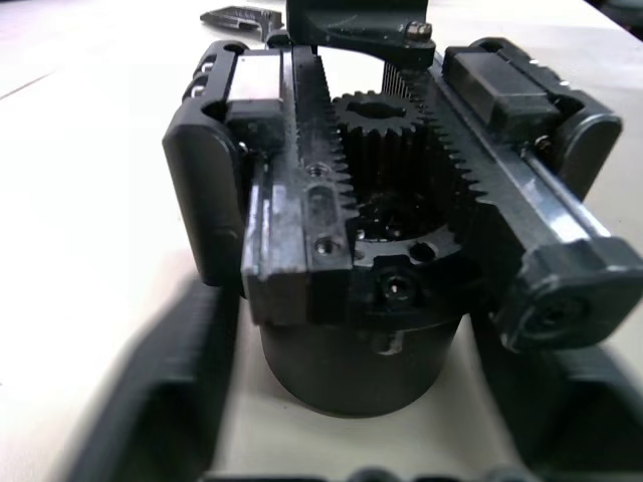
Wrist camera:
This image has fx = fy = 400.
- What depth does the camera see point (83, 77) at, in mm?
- 238 mm
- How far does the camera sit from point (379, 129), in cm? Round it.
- 7 cm
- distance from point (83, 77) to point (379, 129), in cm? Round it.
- 24 cm
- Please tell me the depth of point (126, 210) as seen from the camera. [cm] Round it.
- 14 cm
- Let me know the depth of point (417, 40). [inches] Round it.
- 3 in
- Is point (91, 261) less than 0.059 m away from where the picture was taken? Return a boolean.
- false
